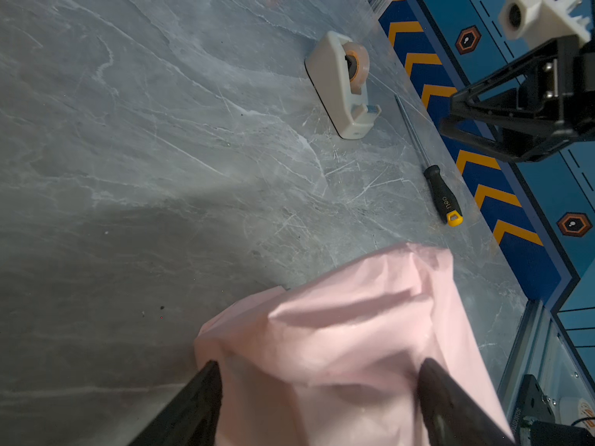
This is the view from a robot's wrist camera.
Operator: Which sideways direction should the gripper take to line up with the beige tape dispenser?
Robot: Right.
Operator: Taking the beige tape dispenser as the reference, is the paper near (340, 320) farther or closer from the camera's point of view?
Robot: Closer.
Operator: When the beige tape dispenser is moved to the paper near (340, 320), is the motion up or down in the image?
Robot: Down.
